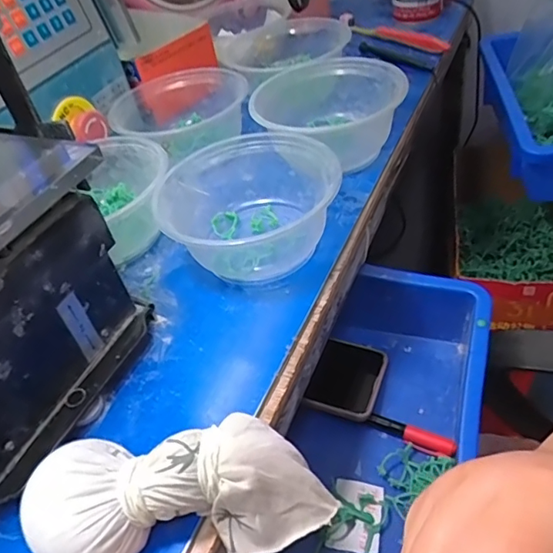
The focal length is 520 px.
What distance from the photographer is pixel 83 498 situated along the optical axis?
24.2 cm

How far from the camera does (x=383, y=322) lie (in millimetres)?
494

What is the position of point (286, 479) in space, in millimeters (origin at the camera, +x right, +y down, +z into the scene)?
(5, 100, 258)

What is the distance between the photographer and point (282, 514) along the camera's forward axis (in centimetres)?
25.9

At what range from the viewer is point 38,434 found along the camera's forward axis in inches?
12.04

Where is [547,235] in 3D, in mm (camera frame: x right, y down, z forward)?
(365, -55, 703)

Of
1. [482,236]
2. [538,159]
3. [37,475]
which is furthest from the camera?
[482,236]

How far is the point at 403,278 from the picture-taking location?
45.1cm

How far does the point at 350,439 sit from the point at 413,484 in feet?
0.200

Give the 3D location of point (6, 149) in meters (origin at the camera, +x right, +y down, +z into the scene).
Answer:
(-0.138, -0.065, 0.268)

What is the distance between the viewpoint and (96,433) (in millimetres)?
318

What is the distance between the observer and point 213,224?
430 millimetres

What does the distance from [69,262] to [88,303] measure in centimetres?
3.5

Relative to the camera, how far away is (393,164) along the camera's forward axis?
485 millimetres

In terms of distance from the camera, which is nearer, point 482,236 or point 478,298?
point 478,298

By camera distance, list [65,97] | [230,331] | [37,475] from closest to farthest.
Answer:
1. [37,475]
2. [230,331]
3. [65,97]

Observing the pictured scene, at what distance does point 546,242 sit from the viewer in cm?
69.5

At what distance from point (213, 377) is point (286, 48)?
1.517ft

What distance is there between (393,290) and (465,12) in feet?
1.397

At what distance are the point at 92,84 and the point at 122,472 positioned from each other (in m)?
0.380

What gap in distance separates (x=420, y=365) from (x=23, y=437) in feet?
1.074

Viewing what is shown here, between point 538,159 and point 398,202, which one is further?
point 398,202

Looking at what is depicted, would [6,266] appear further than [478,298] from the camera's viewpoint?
No
